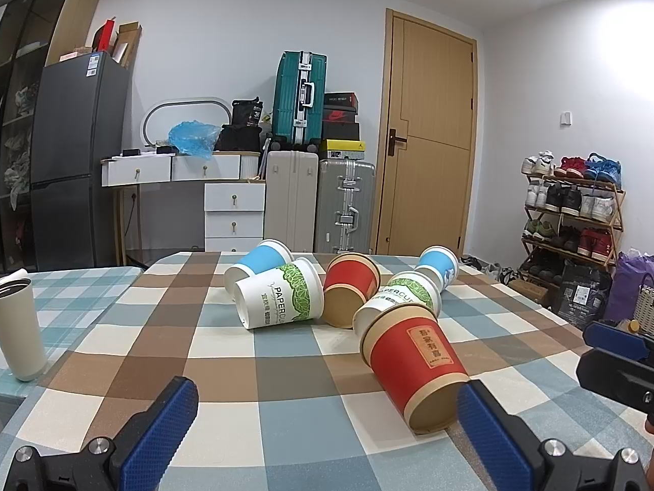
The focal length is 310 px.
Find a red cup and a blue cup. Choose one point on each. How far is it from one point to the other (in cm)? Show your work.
Red cup: at (414, 363), depth: about 21.9 cm
Blue cup: at (271, 253), depth: about 44.4 cm
Offset across the image: about 18.1 cm
Depth offset = 44.4 - 21.9 = 22.5 cm
Distance = sqrt(offset across the image^2 + depth offset^2) = sqrt(18.1^2 + 22.5^2) = 28.9 cm
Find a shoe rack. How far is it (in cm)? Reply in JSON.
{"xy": [577, 221], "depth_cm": 150.2}
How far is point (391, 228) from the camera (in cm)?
261.2
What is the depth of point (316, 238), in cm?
187.9
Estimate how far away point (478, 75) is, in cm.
241.3
